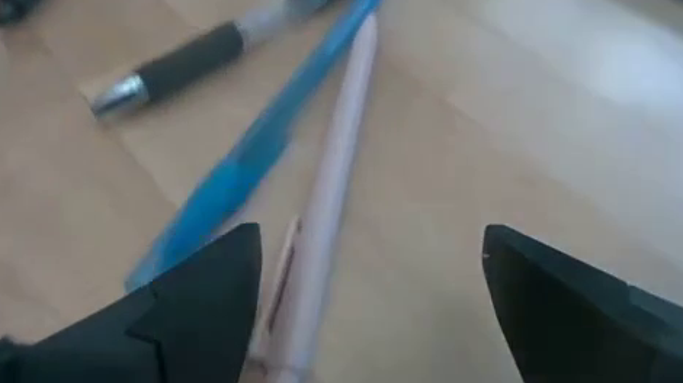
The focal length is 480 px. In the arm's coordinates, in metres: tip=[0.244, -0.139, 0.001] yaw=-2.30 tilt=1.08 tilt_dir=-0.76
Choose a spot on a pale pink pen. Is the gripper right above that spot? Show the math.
Pale pink pen: pixel (316, 218)
Going straight down, the gripper lands at: (375, 283)
Error right in the image: about -0.015 m
Error up in the image: about 0.019 m
Image right, in the arm's axes = (cos(yaw), sin(yaw)) = (cos(-2.30), sin(-2.30)) = (-0.666, -0.746)
Image up, in the arm's axes = (-sin(yaw), cos(yaw)) = (0.746, -0.666)
Move = error right * image right + error up * image up = -0.015 * (-0.666, -0.746) + 0.019 * (0.746, -0.666) = (0.024, -0.001) m
New position = tip + move = (0.244, -0.139) + (0.024, -0.001) = (0.268, -0.140) m
Distance to move = sqrt(0.024^2 + (-0.001)^2) = 0.024 m
Lined up (within 0.02 m)? 0.024 >= 0.02, so no
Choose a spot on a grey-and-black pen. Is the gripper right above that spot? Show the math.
Grey-and-black pen: pixel (237, 29)
Going straight down, the gripper lands at: (375, 283)
Error right in the image: about -0.046 m
Error up in the image: about 0.089 m
Image right, in the arm's axes = (cos(yaw), sin(yaw)) = (cos(-2.30), sin(-2.30)) = (-0.666, -0.746)
Image up, in the arm's axes = (-sin(yaw), cos(yaw)) = (0.746, -0.666)
Move = error right * image right + error up * image up = -0.046 * (-0.666, -0.746) + 0.089 * (0.746, -0.666) = (0.097, -0.025) m
New position = tip + move = (0.244, -0.139) + (0.097, -0.025) = (0.341, -0.164) m
Distance to move = sqrt(0.097^2 + (-0.025)^2) = 0.100 m
Lined up (within 0.02 m)? 0.100 >= 0.02, so no
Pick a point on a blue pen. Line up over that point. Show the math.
Blue pen: pixel (255, 147)
Going straight down, the gripper lands at: (375, 283)
Error right in the image: about -0.035 m
Error up in the image: about 0.042 m
Image right, in the arm's axes = (cos(yaw), sin(yaw)) = (cos(-2.30), sin(-2.30)) = (-0.666, -0.746)
Image up, in the arm's axes = (-sin(yaw), cos(yaw)) = (0.746, -0.666)
Move = error right * image right + error up * image up = -0.035 * (-0.666, -0.746) + 0.042 * (0.746, -0.666) = (0.055, -0.002) m
New position = tip + move = (0.244, -0.139) + (0.055, -0.002) = (0.299, -0.141) m
Distance to move = sqrt(0.055^2 + (-0.002)^2) = 0.055 m
Lined up before moving (within 0.02 m)? 0.055 >= 0.02, so no
